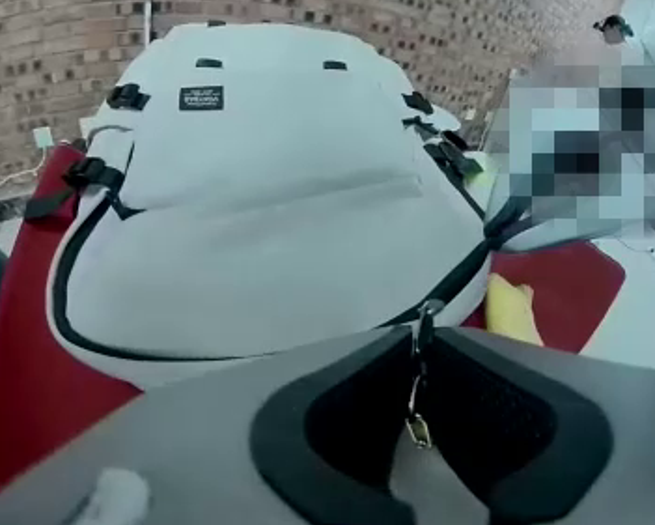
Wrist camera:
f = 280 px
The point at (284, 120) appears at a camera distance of 0.261 meters.
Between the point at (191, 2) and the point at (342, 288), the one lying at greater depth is the point at (191, 2).
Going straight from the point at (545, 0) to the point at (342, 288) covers 2.563 meters.
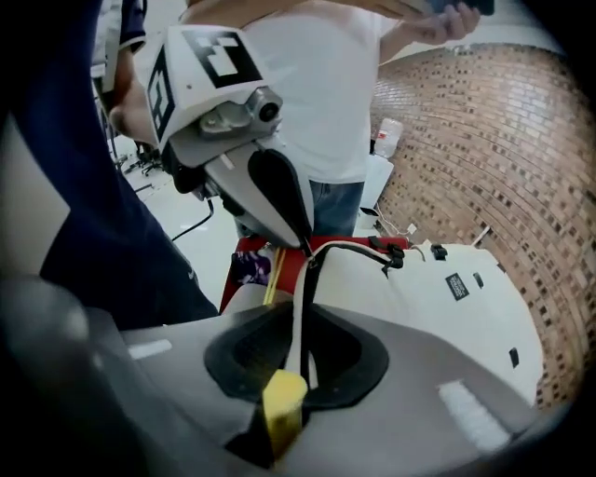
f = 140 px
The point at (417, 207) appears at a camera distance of 1.181 meters.
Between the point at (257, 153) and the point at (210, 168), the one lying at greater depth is the point at (257, 153).
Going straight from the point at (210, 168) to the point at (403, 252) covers 0.325 meters.
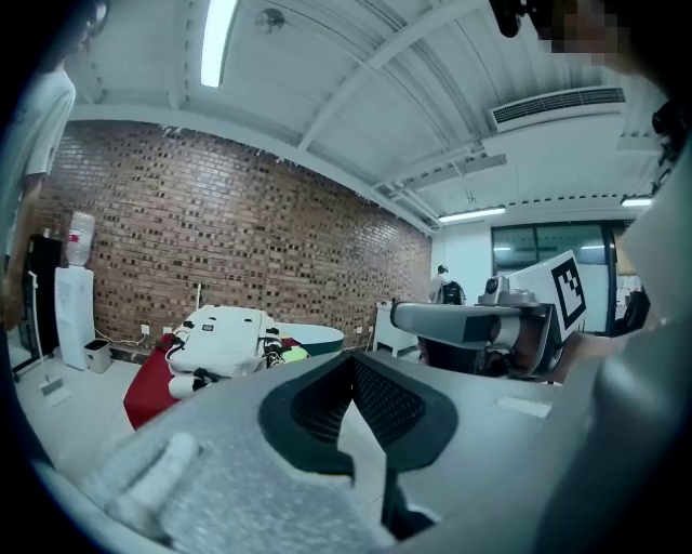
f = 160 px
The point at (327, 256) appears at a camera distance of 2.030 meters.
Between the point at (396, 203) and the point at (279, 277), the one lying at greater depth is the point at (396, 203).
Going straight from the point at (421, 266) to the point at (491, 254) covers 1.488 meters.
